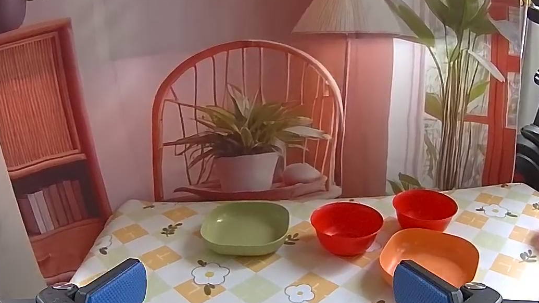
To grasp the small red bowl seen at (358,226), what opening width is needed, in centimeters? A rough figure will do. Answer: Approx. 11 centimeters.
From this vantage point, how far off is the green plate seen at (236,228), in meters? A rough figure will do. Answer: Approx. 0.71 meters.
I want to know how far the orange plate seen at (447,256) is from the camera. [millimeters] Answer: Approx. 577 millimeters.
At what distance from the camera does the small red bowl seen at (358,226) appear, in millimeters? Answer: Approx. 665 millimeters.
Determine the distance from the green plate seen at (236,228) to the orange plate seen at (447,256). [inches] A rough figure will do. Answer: Approx. 15 inches.
